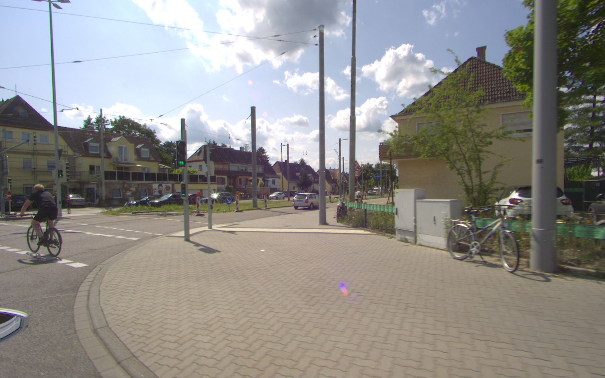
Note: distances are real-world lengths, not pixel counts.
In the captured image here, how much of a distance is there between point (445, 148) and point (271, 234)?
20.1 feet

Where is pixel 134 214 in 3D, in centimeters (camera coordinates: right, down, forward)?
(-1213, 139, 2227)

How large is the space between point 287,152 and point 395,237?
40427 millimetres

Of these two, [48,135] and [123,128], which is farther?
[123,128]

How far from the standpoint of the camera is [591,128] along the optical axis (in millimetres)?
36097

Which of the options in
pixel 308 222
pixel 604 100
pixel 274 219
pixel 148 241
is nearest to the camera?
pixel 604 100

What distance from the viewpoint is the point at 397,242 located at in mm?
8446

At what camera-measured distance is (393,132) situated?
30.9 feet

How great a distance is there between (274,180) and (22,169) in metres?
50.1

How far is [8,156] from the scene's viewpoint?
28.2 meters

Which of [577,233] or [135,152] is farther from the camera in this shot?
[135,152]

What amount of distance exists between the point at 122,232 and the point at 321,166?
334 inches

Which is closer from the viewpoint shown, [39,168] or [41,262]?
[41,262]

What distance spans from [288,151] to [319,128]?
117ft

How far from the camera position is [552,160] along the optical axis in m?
4.98

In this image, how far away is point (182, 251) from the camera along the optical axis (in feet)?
26.3

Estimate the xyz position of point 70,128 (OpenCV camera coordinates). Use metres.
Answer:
(-31.24, -8.65, 41.63)

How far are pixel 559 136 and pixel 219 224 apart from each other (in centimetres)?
1369

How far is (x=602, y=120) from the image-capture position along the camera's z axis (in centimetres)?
3536

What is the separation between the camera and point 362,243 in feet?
27.9

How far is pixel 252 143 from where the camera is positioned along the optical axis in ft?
88.8

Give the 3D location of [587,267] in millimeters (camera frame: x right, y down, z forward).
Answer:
(4615, 1139, 5011)

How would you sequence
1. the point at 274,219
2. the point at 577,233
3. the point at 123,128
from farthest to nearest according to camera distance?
the point at 123,128, the point at 274,219, the point at 577,233
